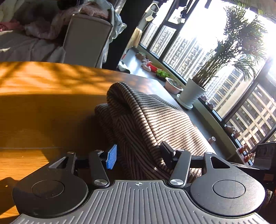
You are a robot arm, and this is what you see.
Q1. distance from camera to the wooden table located at (x=43, y=96)? I need it in centimetres. A rough figure will do. Digits only.
A1. 19

Q2. distance from camera to the point at (x=96, y=40)? I need it in centimetres. A rough figure will do. Digits only.
A2. 60

Q3. distance from camera to the point at (x=203, y=58)? I need it in centimetres. A rough figure will do. Digits only.
A3. 198

